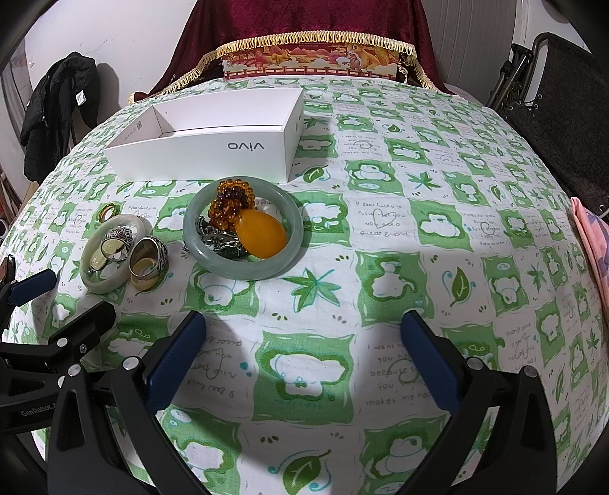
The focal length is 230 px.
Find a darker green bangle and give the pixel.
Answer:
(244,234)

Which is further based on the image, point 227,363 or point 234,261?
point 234,261

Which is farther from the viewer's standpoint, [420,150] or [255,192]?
[420,150]

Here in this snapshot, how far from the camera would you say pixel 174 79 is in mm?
400

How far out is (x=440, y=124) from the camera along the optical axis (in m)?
0.254

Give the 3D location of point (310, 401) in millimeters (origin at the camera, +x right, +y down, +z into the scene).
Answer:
(4, 68, 88)

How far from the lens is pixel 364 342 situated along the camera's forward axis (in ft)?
0.343

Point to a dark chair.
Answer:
(563, 95)

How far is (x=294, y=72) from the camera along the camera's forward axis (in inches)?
16.41

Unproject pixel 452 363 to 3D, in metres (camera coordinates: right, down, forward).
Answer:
(0.053, 0.040, 0.063)

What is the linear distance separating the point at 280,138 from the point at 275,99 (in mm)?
95

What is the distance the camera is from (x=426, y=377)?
75 mm

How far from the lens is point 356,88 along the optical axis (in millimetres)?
320

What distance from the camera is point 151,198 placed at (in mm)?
169

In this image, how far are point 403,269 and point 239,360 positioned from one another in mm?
101

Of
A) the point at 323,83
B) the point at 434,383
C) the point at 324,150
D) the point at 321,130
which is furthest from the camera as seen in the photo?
the point at 323,83

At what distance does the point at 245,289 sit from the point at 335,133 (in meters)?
0.180

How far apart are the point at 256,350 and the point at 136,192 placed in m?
0.184

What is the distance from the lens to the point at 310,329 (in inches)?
4.28
